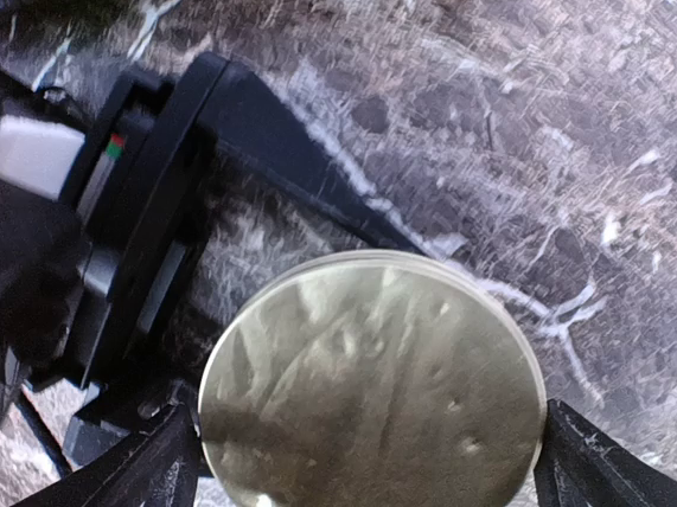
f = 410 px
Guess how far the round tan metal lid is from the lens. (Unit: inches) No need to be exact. 3 inches
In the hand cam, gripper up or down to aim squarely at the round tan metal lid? Up
